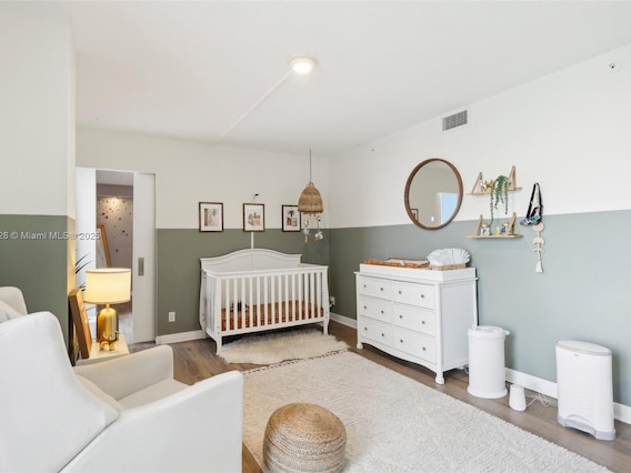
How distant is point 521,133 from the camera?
2.80 meters

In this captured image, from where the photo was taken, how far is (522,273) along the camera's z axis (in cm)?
279

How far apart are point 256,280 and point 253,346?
0.85m

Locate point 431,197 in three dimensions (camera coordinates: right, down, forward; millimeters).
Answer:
(1197, -407, 3592)

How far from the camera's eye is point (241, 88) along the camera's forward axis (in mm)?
2781

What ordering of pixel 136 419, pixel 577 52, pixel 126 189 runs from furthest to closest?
pixel 126 189, pixel 577 52, pixel 136 419

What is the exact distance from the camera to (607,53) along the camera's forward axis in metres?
2.33

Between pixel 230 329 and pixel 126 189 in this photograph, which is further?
pixel 126 189

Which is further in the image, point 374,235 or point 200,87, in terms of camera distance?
point 374,235

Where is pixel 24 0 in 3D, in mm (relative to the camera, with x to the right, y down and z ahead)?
(-1509, -1227, 1795)

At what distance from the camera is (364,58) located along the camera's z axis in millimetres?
2338

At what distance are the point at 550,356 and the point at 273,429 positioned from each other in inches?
85.0

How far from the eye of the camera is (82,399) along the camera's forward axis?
1063 mm

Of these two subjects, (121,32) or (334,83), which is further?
(334,83)

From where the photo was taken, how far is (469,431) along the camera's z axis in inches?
84.2

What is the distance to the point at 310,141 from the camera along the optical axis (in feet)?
14.4

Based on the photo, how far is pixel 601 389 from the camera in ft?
6.84

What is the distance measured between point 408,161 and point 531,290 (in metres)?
1.82

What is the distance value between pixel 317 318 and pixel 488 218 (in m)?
2.24

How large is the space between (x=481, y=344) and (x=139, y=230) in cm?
375

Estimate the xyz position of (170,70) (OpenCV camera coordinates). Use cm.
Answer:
(-104, -119, 248)

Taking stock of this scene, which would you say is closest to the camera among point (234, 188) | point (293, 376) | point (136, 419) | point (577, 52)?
point (136, 419)

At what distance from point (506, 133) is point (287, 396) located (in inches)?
109
